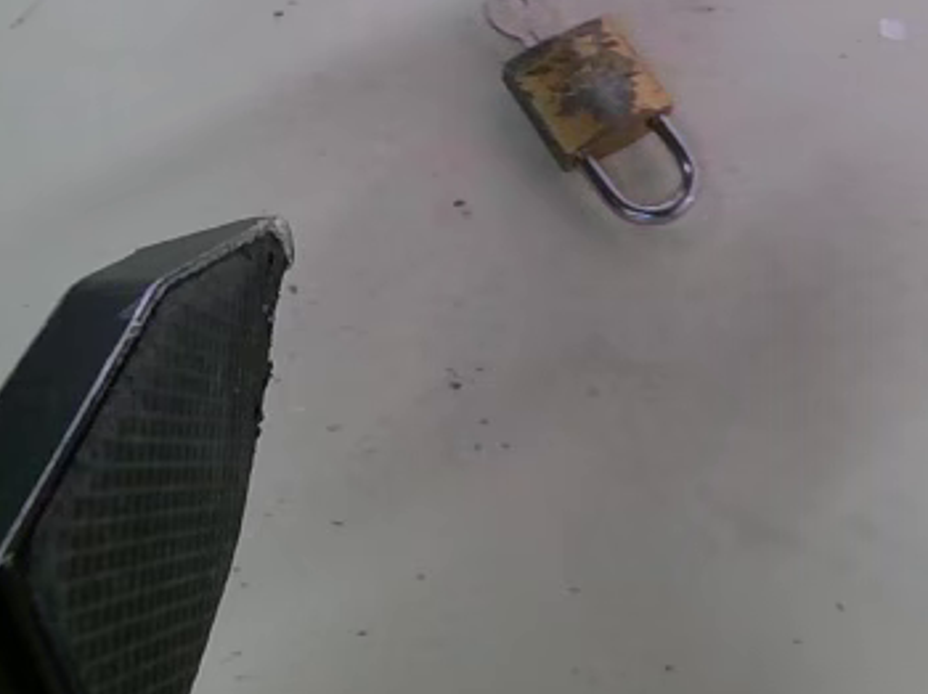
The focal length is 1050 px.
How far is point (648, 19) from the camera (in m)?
0.201
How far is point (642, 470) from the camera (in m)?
0.156
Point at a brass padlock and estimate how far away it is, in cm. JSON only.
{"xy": [576, 80], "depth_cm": 18.3}
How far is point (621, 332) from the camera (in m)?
0.169
